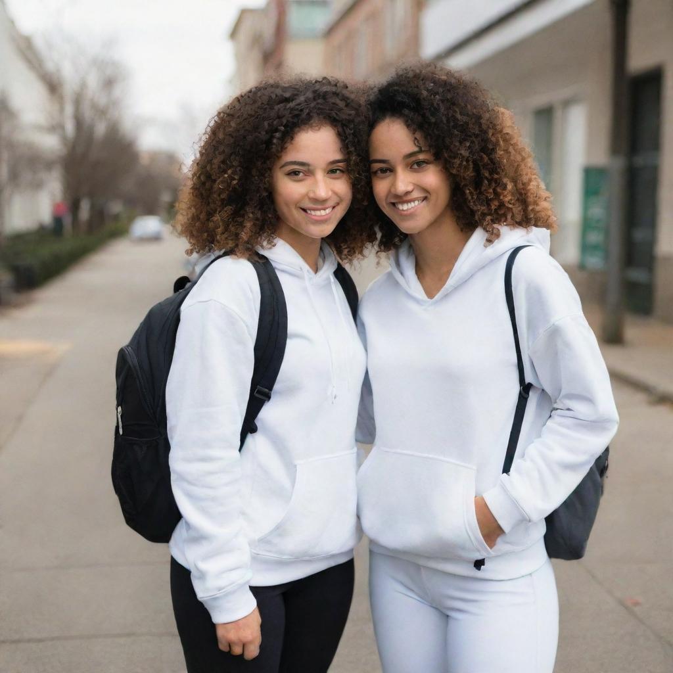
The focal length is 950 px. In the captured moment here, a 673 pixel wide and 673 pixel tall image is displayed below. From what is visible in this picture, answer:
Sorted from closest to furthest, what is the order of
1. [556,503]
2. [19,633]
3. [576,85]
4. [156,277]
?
[556,503], [19,633], [576,85], [156,277]

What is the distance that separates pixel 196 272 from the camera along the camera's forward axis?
7.13 feet

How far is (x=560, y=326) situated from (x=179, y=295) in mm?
803

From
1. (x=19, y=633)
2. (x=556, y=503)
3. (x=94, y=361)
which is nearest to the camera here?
(x=556, y=503)

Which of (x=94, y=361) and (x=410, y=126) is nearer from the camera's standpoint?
(x=410, y=126)

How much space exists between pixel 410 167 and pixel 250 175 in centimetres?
36

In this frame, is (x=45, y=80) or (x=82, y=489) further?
(x=45, y=80)

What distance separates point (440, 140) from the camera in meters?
2.12

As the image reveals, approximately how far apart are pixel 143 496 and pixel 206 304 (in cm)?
45

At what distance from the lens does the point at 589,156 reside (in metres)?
14.9

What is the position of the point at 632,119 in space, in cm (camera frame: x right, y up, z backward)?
(425, 311, -1365)

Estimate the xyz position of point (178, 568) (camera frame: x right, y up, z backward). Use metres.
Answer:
(-0.35, -0.51, -2.10)

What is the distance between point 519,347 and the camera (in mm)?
2029

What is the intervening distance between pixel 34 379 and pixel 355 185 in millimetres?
7872

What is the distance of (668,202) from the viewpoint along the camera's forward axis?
12.2 metres

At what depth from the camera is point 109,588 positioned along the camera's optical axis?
4180 mm

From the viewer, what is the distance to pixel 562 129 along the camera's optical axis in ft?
53.3

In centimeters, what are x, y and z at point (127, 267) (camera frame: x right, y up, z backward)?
(-628, 206, -2848)

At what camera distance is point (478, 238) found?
7.00ft

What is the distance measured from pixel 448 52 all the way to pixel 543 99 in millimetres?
1956

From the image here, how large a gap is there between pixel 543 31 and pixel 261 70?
57.3m

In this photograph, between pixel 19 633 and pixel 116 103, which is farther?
pixel 116 103

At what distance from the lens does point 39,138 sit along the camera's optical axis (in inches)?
1800
